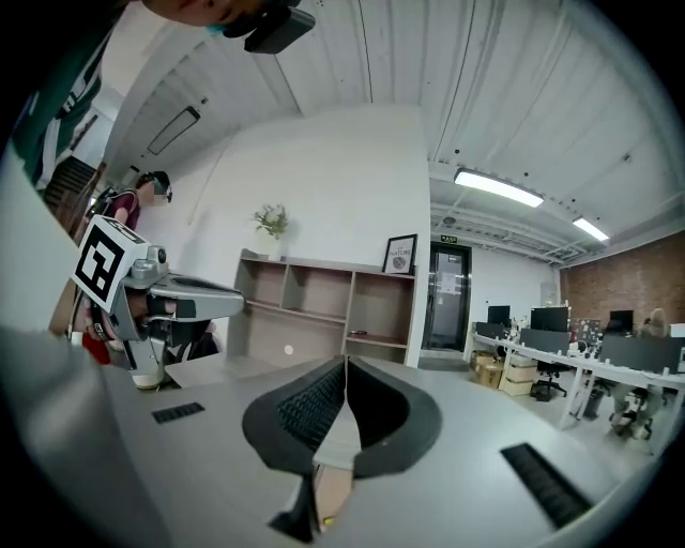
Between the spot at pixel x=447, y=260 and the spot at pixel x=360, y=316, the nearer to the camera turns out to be the spot at pixel x=360, y=316.
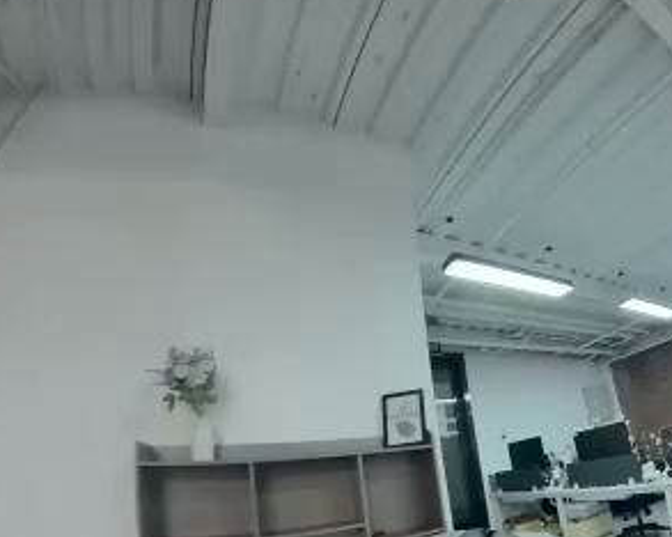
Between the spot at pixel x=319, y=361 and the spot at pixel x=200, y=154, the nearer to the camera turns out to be the spot at pixel x=319, y=361.
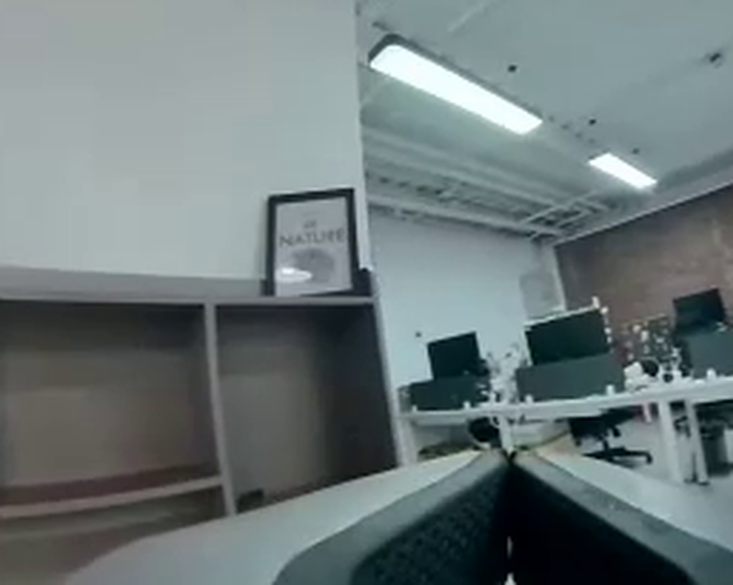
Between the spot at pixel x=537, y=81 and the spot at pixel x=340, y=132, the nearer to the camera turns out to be the spot at pixel x=340, y=132.
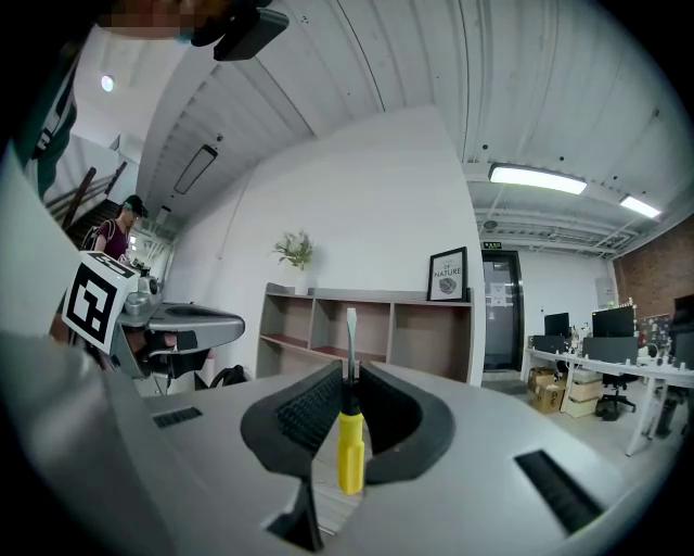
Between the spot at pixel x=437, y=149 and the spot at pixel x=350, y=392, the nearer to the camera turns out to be the spot at pixel x=350, y=392.
